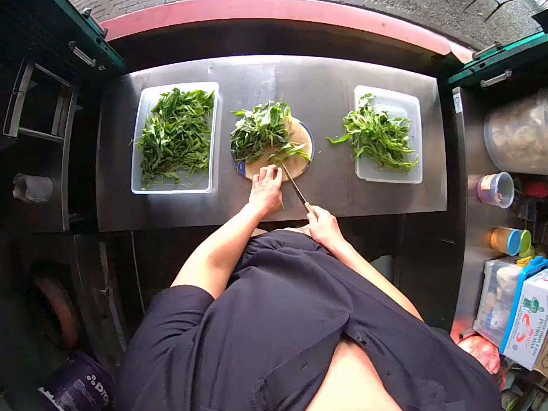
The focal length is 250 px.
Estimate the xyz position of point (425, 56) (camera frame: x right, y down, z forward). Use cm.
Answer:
(76.0, -81.5, 98.0)

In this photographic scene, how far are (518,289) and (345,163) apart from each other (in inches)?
35.38

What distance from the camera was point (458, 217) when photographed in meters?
0.890

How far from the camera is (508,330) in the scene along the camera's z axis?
0.605 metres

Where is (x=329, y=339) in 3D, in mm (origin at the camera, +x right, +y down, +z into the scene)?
(48, 124, 205)

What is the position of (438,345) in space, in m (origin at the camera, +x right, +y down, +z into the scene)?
(0.190, 0.168, 0.217)

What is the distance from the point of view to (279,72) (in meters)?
0.794

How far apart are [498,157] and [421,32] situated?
66.9cm

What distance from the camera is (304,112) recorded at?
2.630 feet

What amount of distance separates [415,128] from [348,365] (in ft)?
2.964

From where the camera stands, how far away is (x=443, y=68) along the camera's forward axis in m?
0.990

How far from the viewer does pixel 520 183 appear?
0.765 meters

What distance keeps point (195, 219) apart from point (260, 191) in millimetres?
319

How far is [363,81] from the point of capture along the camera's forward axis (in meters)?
0.852

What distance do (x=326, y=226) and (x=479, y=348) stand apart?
1.045 m

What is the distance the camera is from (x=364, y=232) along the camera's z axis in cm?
158.0

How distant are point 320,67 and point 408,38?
462mm

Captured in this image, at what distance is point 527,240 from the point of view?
733 millimetres
